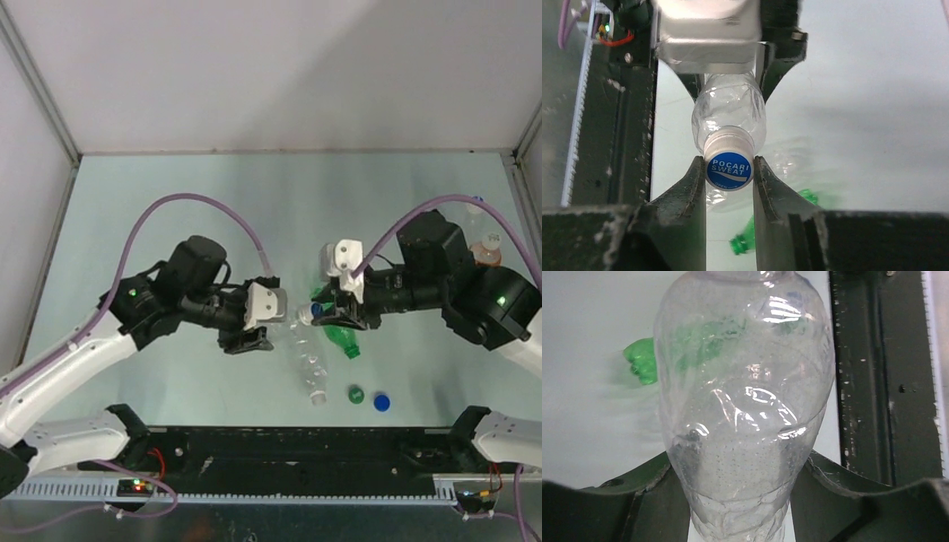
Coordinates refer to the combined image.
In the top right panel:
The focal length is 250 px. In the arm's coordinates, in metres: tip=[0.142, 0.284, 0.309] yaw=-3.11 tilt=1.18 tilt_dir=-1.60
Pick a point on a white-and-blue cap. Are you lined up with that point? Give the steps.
White-and-blue cap: at (729, 165)
Spot straight below the gripper: (731, 160)
Error right in the picture ≈ -0.003 m
Error up in the picture ≈ -0.005 m
Picture right, in the arm's axes = (cos(yaw), sin(yaw)) = (cos(-3.11), sin(-3.11)) = (-1.000, -0.032)
Picture up, in the arm's axes = (-sin(yaw), cos(yaw)) = (0.032, -1.000)
Move = error right × picture right + error up × picture up = -0.003 × (-1.000, -0.032) + (-0.005) × (0.032, -1.000) = (0.003, 0.005) m
New position = tip + move = (0.142, 0.284) + (0.003, 0.005) = (0.145, 0.289) m
Distance to move = √(0.003² + 0.005²) = 0.006 m
Lined up (within 0.02 m)? 0.006 < 0.02, so yes
